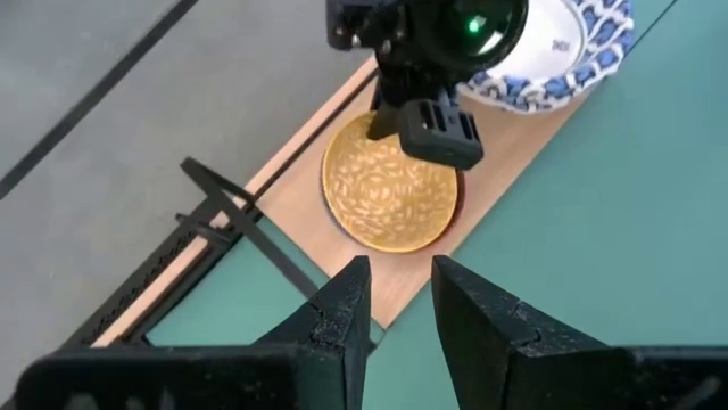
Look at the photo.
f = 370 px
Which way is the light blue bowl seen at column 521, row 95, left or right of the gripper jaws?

right

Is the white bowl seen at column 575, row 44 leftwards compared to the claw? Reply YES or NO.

NO

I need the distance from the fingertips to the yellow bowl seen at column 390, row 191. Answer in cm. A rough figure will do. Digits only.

24

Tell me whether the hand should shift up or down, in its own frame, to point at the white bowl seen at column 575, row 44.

up

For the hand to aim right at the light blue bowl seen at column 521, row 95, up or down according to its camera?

up

